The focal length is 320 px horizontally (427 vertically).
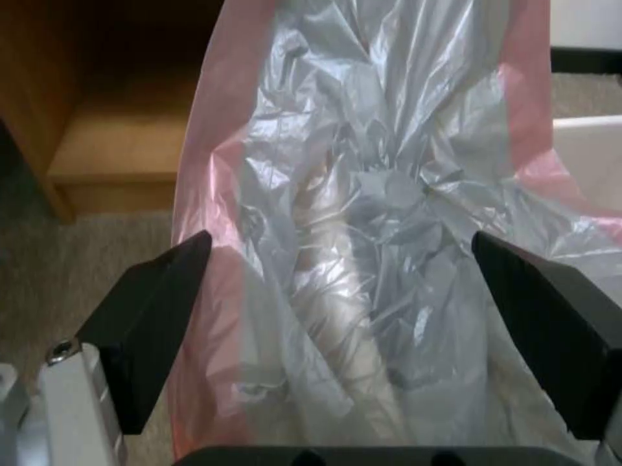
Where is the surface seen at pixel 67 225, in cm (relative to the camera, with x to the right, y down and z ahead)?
(-31.7, -0.8, 40.8)

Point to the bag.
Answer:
(362, 259)

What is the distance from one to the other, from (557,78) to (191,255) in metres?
1.010

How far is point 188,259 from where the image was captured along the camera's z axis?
10.1 cm

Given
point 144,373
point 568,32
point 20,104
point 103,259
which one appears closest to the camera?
point 144,373

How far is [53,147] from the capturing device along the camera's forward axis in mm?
382

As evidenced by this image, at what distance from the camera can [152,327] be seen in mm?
80

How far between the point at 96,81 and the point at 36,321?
0.839 feet

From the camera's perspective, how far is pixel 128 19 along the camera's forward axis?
52.9 cm

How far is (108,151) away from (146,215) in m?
0.074

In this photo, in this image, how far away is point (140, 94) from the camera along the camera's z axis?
447 mm

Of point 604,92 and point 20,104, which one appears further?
point 604,92

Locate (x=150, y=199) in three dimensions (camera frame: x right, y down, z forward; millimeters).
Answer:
(-213, -34, 418)

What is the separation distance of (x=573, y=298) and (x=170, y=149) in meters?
0.423

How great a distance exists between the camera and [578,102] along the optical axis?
2.513 feet

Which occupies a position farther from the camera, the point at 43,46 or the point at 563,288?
the point at 43,46

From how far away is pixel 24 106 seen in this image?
1.106 feet

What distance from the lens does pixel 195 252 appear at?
107 mm
